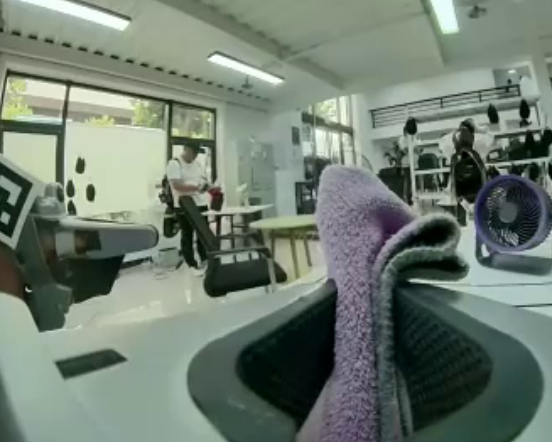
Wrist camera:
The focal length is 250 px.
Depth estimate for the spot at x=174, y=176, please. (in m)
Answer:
around 3.40 metres
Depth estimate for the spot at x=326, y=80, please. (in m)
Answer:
around 3.84 metres
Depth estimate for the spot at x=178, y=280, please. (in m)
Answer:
around 3.30 metres
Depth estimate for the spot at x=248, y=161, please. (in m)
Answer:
around 4.83 metres
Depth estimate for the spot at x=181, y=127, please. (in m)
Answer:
around 4.62 metres
